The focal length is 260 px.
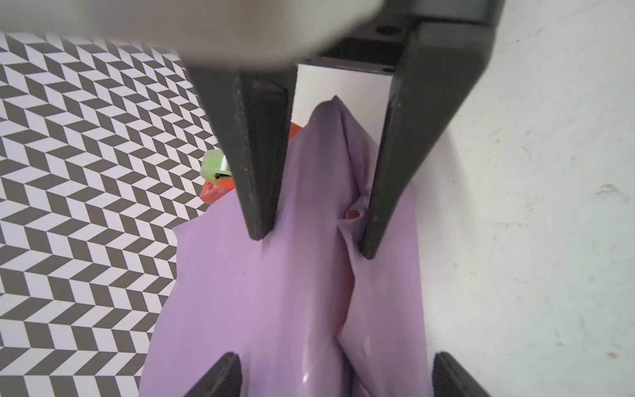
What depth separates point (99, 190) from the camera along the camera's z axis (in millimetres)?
410

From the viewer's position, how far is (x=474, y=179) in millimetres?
139

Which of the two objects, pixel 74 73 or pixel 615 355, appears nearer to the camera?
pixel 615 355

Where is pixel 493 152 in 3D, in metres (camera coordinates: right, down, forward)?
(0.092, -0.022, 0.137)

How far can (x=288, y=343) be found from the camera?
8.8 centimetres

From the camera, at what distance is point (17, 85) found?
39.7 cm

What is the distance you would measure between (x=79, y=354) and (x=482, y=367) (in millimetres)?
439

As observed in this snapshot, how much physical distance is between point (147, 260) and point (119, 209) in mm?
87

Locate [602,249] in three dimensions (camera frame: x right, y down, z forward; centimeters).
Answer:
(10.5, 1.7, 9.5)

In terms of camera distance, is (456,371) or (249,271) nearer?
(456,371)

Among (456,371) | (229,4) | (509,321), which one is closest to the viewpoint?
(229,4)

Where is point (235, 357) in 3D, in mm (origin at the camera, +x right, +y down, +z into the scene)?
(-27, 49, 86)

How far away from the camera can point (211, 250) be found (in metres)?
0.18

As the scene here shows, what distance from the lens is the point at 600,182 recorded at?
102mm

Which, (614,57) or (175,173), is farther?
(175,173)

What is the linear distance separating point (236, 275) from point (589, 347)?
14.5 cm

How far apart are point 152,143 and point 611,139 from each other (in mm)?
579

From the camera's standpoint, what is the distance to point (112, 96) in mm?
479

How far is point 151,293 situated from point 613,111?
501mm

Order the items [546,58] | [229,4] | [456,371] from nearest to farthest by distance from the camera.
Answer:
1. [229,4]
2. [456,371]
3. [546,58]

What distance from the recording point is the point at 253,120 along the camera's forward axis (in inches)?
3.46

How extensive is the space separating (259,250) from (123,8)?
0.10m

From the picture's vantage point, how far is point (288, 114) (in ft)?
0.37
